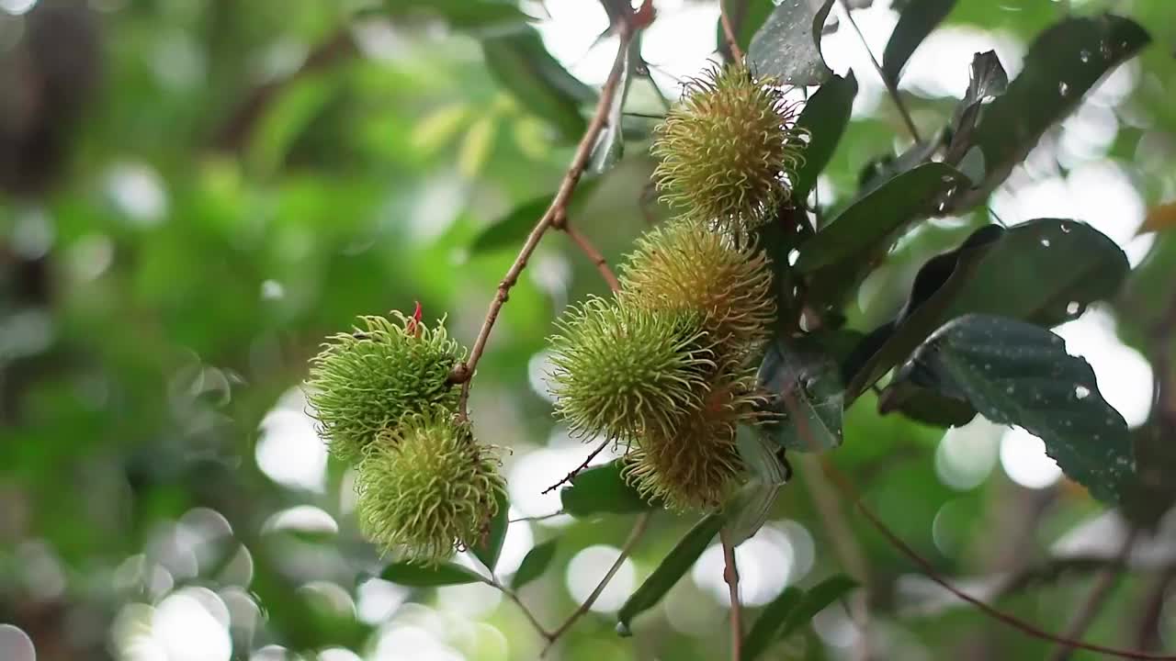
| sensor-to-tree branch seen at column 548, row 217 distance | 20.7in |
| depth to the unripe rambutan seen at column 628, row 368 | 19.6in |
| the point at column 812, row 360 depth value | 19.7in |
